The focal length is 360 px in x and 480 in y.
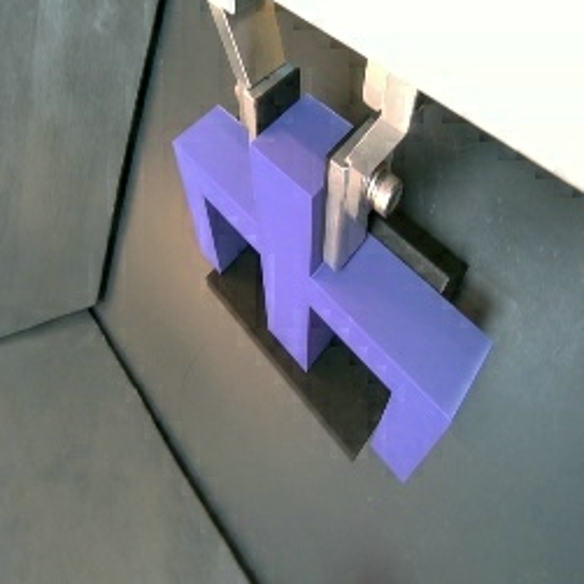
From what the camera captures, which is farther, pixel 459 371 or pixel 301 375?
pixel 301 375

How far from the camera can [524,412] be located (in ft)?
0.56

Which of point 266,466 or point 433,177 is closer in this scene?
point 433,177

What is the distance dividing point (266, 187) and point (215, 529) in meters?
0.24

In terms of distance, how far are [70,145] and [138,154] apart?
54 millimetres

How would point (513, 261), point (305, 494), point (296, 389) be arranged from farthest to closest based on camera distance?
point (305, 494), point (296, 389), point (513, 261)

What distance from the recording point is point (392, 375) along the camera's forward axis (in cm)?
13.4

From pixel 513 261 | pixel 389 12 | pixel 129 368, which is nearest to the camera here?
pixel 389 12

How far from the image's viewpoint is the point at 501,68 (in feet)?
0.20

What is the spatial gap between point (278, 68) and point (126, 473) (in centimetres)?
29.1

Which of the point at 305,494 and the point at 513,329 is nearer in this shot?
the point at 513,329

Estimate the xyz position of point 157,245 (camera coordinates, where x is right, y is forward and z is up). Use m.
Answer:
(-0.117, 0.314, 0.030)

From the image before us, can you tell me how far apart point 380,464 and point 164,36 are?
0.28m

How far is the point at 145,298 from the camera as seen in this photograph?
330mm

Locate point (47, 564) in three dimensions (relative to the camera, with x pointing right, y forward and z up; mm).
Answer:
(-198, 290, -166)

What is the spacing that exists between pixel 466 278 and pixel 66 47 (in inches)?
12.25

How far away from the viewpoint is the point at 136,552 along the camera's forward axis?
289 millimetres

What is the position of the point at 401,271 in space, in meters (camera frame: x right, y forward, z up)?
(0.044, 0.145, 0.006)

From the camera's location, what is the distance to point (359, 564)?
0.750 ft

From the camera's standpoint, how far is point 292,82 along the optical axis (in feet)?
0.44

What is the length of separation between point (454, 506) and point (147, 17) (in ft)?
1.06

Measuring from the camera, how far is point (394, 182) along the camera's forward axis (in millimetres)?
112

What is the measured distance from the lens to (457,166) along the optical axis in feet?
0.58
